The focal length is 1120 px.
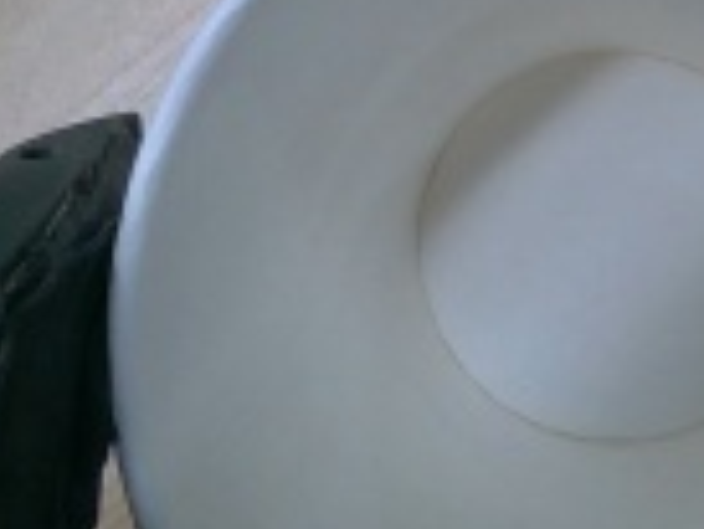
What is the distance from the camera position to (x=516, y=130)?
0.148m

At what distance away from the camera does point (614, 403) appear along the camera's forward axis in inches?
5.85

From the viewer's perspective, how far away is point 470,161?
5.92 inches

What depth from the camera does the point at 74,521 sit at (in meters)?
0.084

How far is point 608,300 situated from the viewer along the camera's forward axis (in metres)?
0.148

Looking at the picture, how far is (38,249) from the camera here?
8.0 cm

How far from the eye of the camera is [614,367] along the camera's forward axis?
0.487 feet

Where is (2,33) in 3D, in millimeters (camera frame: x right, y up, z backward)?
(-51, 34, -166)

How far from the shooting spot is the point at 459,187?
15.1cm
